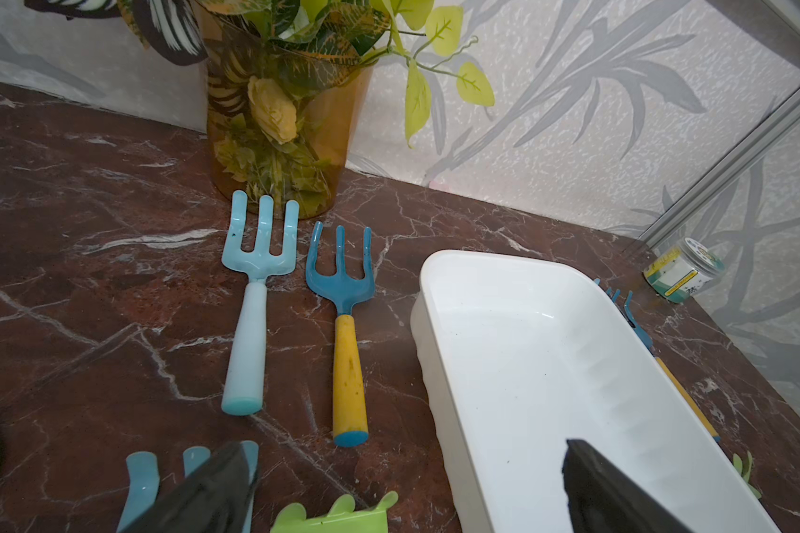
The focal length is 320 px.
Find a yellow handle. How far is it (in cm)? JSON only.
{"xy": [351, 424], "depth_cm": 22.6}
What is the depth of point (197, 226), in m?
0.314
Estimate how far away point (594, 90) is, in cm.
51.4
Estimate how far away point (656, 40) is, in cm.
47.9
